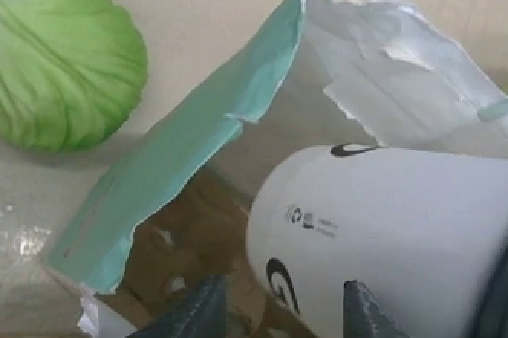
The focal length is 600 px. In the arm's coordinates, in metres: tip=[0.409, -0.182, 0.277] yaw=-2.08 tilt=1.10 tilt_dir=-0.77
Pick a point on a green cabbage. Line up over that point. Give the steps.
Green cabbage: pixel (49, 55)
Where the gripper would land: (106, 304)
Gap right in the image ≈ -0.050 m
Gap up in the image ≈ 0.122 m
Image right, in the arm's axes = (cos(yaw), sin(yaw)) = (cos(-2.08), sin(-2.08)) = (-0.487, -0.873)
Image up, in the arm's axes = (-sin(yaw), cos(yaw)) = (0.873, -0.487)
Move = gap right × image right + gap up × image up = -0.050 × (-0.487, -0.873) + 0.122 × (0.873, -0.487) = (0.131, -0.016) m
New position = tip + move = (0.409, -0.182) + (0.131, -0.016) = (0.540, -0.198) m
Length of the move = √(0.131² + (-0.016)²) = 0.132 m
Already lined up (within 0.02 m)? 0.132 ≥ 0.02, so no
